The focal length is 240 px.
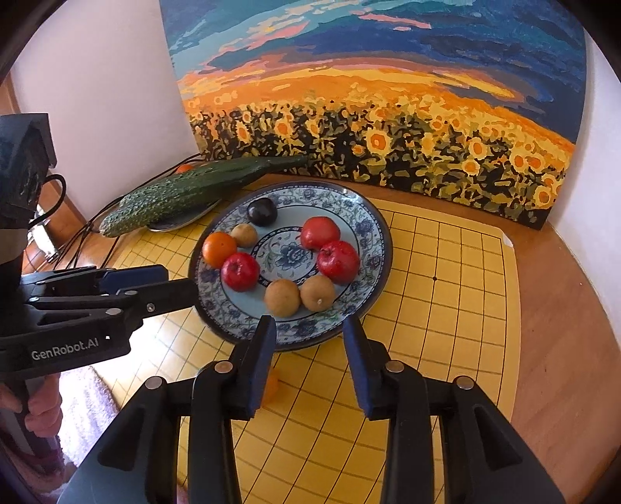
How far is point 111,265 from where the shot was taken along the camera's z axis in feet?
0.845

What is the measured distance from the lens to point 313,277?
6.28 inches

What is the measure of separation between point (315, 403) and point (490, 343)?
0.135 metres

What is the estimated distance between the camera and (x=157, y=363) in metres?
0.163

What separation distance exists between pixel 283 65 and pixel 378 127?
0.119m

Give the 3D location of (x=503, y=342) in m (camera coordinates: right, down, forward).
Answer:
(0.146, 0.063, 0.130)

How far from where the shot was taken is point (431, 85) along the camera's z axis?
14.8cm

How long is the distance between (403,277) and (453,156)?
134mm

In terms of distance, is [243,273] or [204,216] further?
[204,216]

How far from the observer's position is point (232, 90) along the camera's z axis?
0.224 m

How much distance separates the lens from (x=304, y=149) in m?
0.258

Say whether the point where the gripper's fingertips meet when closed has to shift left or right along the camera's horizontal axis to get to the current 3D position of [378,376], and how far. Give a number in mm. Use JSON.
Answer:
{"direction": "right", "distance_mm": 22}

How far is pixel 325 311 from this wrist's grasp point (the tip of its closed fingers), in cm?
3.8

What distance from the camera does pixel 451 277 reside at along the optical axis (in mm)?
172

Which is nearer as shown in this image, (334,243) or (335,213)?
(334,243)

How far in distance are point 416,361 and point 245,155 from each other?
309 mm

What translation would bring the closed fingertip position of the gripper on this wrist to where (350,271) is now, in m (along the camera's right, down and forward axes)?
(0.026, -0.029, 0.033)

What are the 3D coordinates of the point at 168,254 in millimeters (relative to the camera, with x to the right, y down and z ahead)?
(-165, -6, 240)

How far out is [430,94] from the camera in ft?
0.511

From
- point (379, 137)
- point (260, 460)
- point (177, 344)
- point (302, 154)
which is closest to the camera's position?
point (260, 460)

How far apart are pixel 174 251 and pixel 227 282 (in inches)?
4.58

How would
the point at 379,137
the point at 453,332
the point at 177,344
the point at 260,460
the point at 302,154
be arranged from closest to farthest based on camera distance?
the point at 260,460, the point at 453,332, the point at 177,344, the point at 379,137, the point at 302,154

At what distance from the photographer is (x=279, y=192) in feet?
0.803

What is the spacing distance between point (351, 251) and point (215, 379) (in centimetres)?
12.2

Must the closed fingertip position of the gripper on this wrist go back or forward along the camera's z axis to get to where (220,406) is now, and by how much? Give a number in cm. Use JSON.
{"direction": "back", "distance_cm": 7.2}

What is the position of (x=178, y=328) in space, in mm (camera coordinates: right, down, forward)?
(-118, 61, 182)

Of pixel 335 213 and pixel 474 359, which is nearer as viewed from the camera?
pixel 474 359
